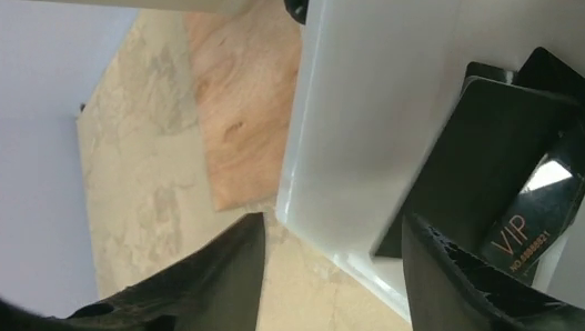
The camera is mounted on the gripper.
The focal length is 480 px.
### depth from camera for pixel [537, 206]
Measure in cm.
18.0 cm

### How far does the camera sit from pixel [345, 313] in cm?
31.1 cm

### Tell me the distance from the camera to pixel [224, 186]. Measure in cm.
40.7 cm

### How far into the scene is pixel [134, 24], counting from the camera in cm?
60.6 cm

### Pixel [345, 313] and pixel [134, 24]: distance in cm?
45.8 cm

### Checking: how far is pixel [568, 44] from my camera right now in cm?
16.8 cm

